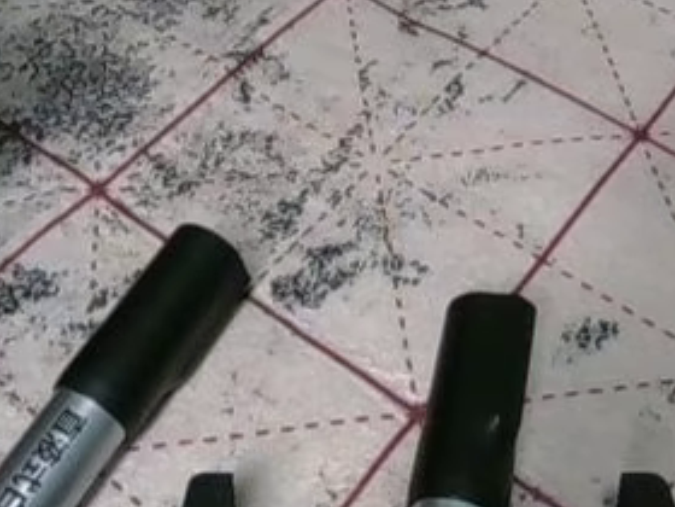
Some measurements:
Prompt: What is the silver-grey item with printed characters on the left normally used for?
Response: Writing or drawing

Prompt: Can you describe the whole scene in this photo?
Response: Two pens with black caps lie on a pale surface marked with solid and dashed reddish lines and covered in patches of dark speckles. The one on the left has a silver-grey barrel with dark characters printed on it. Two dark tips, probably the gripper's fingers, poke in at the bottom edge.

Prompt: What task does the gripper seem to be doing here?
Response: Probably reaching to pick up a pen

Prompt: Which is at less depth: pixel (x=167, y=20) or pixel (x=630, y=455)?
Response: pixel (x=630, y=455)

